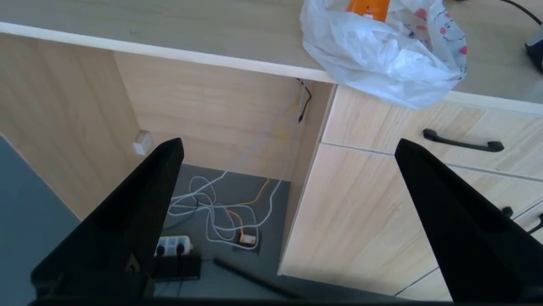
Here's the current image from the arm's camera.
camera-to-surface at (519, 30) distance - 55 centimeters.
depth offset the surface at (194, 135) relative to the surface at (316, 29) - 83 centimeters.
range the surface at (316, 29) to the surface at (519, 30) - 46 centimeters.
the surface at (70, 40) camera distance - 43 centimeters.
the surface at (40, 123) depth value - 77 centimeters.
